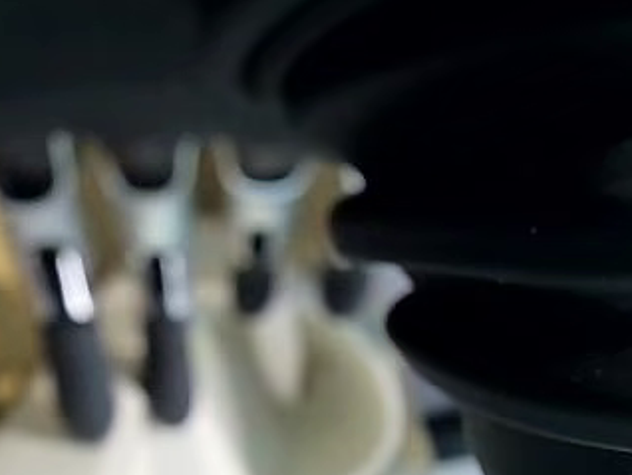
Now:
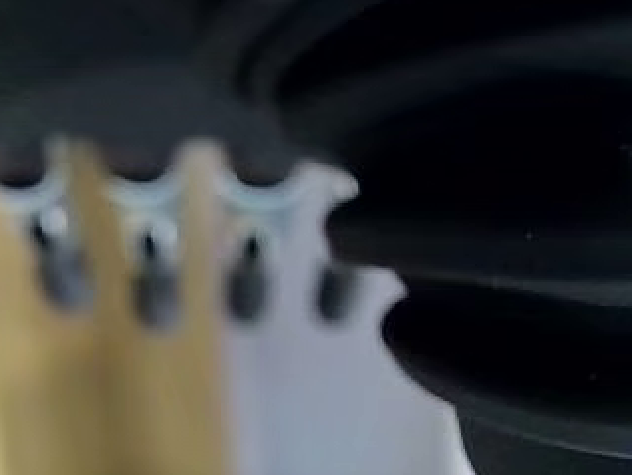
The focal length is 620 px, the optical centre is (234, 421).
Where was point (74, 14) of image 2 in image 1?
on the gripper
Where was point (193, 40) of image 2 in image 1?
on the gripper
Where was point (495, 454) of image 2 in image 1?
on the gripper
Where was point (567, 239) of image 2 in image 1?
on the gripper
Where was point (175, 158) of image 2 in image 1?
on the gripper
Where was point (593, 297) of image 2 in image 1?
on the gripper
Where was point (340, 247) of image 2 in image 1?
on the gripper
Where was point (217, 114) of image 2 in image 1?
on the gripper
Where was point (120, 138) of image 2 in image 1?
on the gripper
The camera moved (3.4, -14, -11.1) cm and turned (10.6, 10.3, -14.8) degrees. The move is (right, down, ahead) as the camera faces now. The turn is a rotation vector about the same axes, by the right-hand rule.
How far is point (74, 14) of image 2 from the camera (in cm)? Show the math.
Match in image 1: it moves with the camera, so can't triangulate
Estimated depth ≈ 7.2 cm
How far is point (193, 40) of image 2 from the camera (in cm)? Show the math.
Match in image 1: it moves with the camera, so can't triangulate
Estimated depth ≈ 7.1 cm
